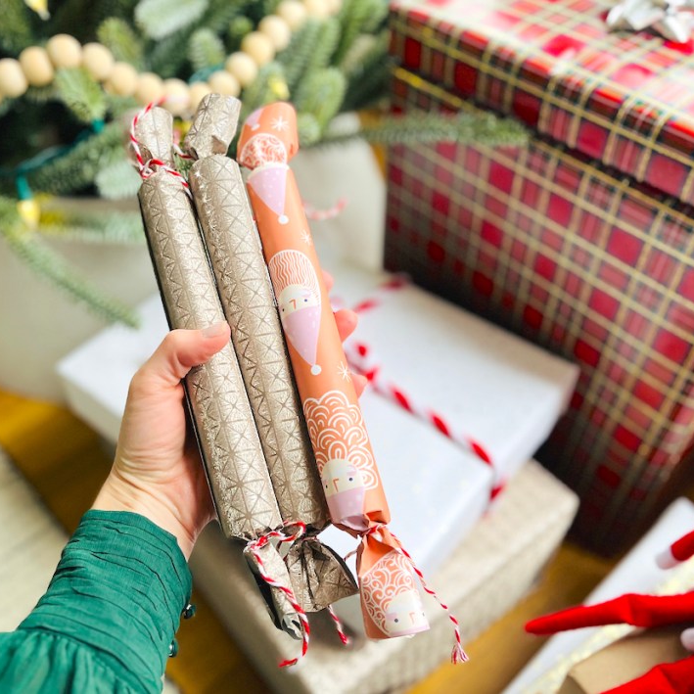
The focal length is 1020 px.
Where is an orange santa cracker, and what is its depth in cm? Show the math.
Position in the image: (326, 380)
Opposite edges: (254, 115), (398, 633)
Size in pixels = sqrt((398 - 254)**2 + (633 - 115)**2) = 538 px
Actual size ~ 35.4 cm
Depth = focal length * actual size / size in pixels = 1020 * 35.4 / 538 = 67.1 cm
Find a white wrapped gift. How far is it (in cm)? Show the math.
Position in the image: (456, 368)
Opposite edges: (328, 268), (549, 431)
Size in pixels = sqrt((549 - 328)**2 + (431 - 268)**2) = 275 px
Actual size ~ 24.7 cm
Depth = focal length * actual size / size in pixels = 1020 * 24.7 / 275 = 91.6 cm
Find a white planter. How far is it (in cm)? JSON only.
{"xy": [17, 302], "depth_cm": 103.8}
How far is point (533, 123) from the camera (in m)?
0.854
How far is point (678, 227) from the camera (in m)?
0.799
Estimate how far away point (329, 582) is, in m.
0.688
